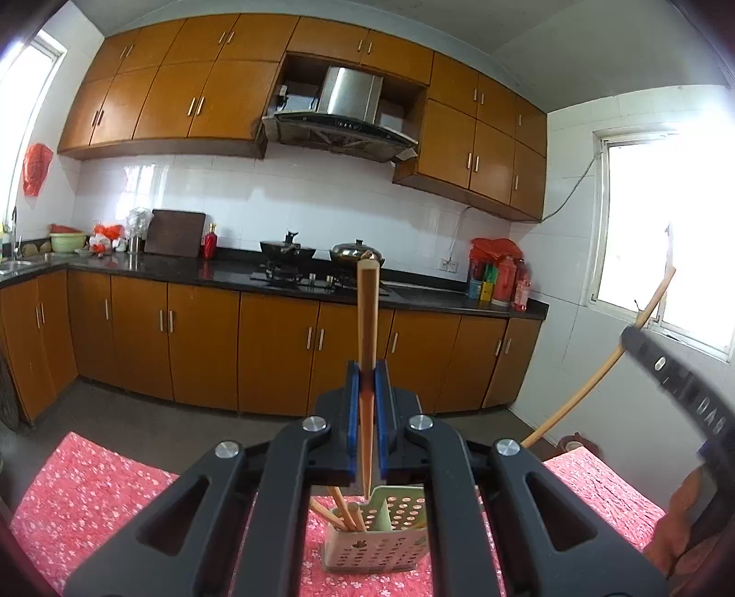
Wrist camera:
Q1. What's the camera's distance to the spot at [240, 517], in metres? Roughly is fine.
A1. 0.05 m

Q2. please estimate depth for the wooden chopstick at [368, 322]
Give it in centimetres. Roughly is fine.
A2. 10 cm

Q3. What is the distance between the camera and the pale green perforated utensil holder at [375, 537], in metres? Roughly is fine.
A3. 0.20 m

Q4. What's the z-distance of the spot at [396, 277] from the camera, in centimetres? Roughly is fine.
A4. 192 cm

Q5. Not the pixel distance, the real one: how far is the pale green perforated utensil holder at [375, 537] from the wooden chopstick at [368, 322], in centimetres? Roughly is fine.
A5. 25 cm

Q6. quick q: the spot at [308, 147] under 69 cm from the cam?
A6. No

